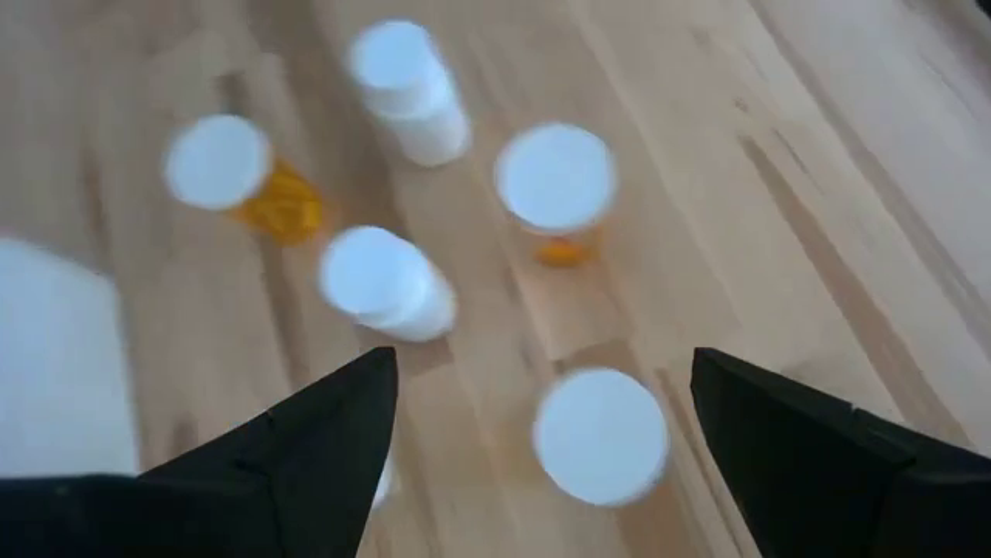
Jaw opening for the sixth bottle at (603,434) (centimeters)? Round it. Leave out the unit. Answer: 5
